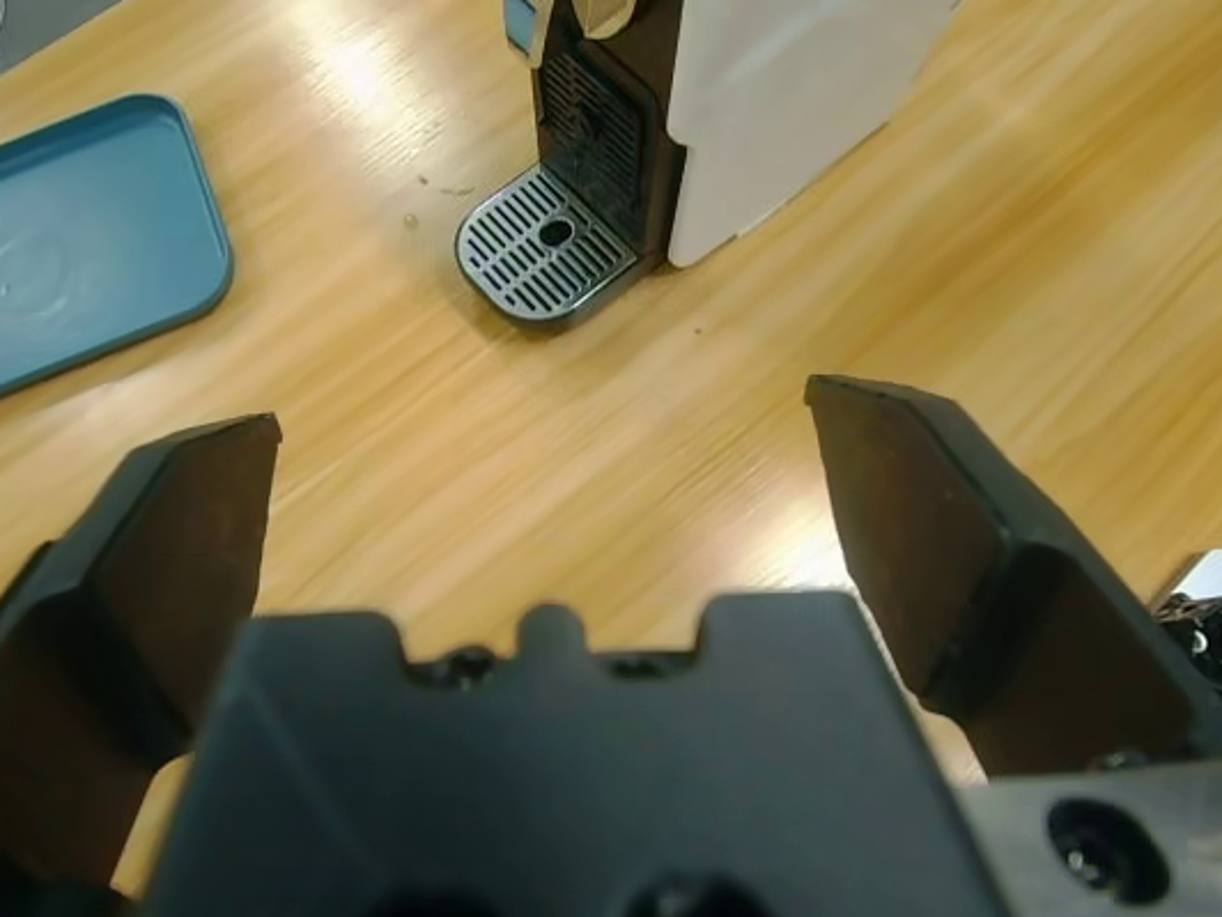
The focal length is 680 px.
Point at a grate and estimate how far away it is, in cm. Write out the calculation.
Location: (538, 253)
Endpoints: (490, 300), (585, 206)
Size in pixels = sqrt((585 - 490)^2 + (300 - 206)^2) = 134 px
Physical size: about 7.4 cm
Distance = focal length * physical size / size in pixels = 680 * 7.4 / 134 = 37.6 cm
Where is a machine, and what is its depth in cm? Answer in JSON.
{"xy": [717, 28], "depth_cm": 23.4}
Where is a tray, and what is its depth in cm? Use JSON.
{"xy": [70, 242], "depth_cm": 40.7}
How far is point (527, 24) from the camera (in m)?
0.246
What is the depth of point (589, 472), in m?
0.348
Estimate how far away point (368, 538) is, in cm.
34.4
